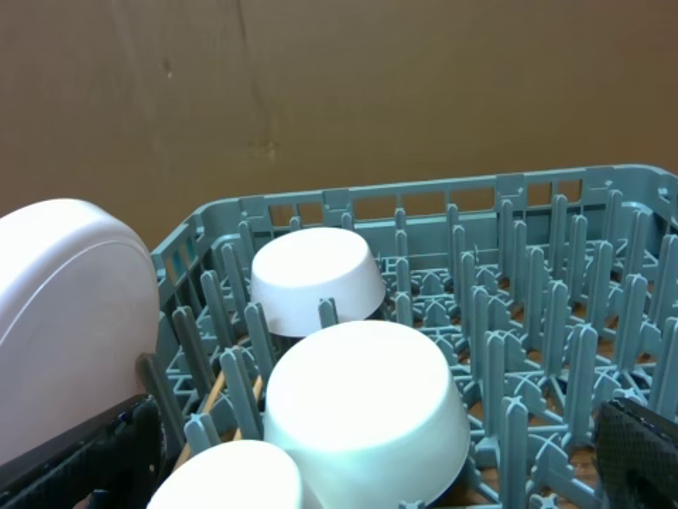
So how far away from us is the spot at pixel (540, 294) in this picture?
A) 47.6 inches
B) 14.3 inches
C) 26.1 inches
B
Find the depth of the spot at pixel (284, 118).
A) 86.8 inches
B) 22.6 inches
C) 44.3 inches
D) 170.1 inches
B
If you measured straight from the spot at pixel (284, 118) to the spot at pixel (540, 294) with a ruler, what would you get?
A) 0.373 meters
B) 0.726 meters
A
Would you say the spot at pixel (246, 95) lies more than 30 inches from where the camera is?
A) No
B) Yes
A
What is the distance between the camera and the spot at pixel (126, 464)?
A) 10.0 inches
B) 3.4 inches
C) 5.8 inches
B
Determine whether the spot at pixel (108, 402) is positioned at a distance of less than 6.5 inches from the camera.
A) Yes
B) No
B
